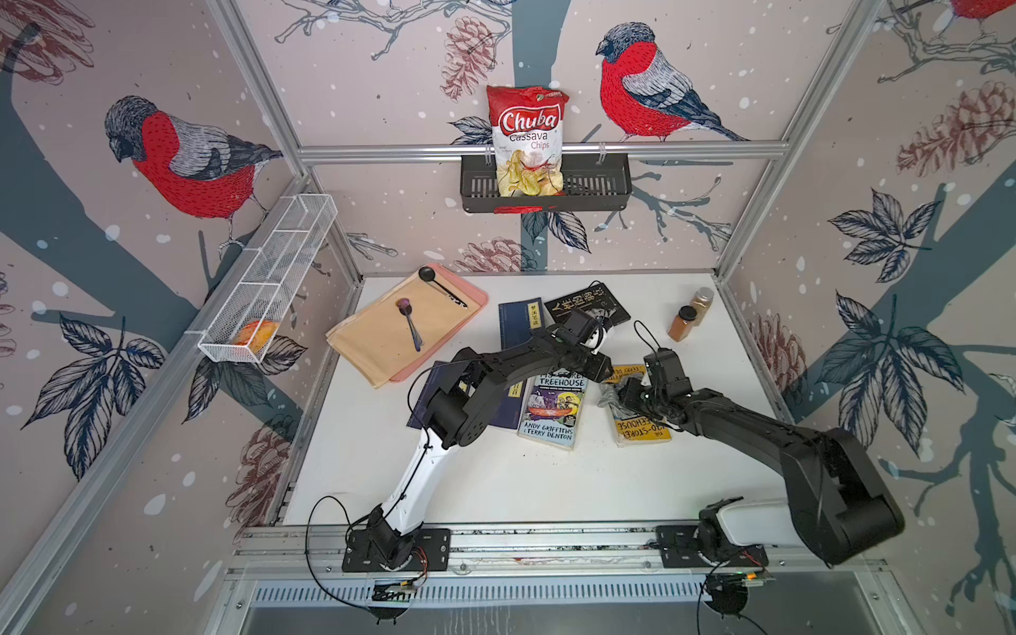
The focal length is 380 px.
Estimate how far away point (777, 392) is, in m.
1.019
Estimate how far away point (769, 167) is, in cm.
99.7
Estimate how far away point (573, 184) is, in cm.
108.3
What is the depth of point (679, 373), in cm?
72.1
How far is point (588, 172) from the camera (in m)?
0.973
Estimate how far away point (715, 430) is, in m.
0.604
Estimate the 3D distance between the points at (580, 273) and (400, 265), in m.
0.586
